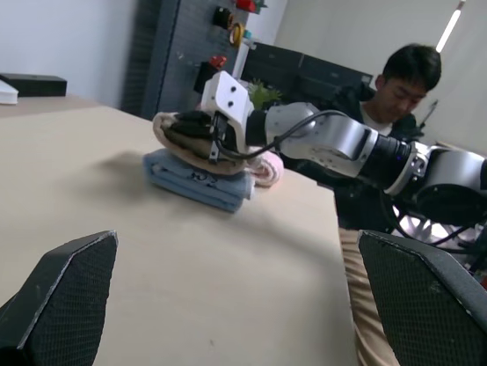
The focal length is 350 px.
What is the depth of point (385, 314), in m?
0.09
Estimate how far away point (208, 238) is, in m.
0.40
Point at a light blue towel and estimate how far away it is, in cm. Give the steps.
Location: (224, 193)
Edges: (143, 164), (250, 195)
Size in pixels = sqrt((250 - 143)^2 + (195 - 164)^2) = 111 px
Real size: about 15.5 cm
Depth = focal length * real size / size in pixels = 350 * 15.5 / 111 = 48.9 cm
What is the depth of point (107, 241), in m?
0.10
